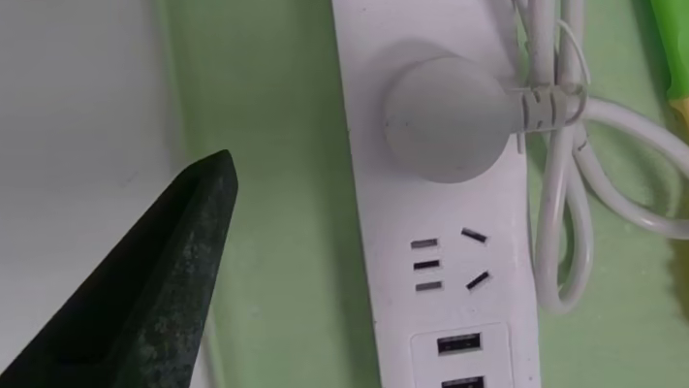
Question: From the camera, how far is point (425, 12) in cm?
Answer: 16.1 cm.

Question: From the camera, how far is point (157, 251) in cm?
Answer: 9.5 cm.

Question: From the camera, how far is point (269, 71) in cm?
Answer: 19.5 cm.

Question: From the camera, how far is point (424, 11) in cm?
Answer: 16.1 cm.

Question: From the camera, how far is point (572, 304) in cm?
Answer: 20.0 cm.

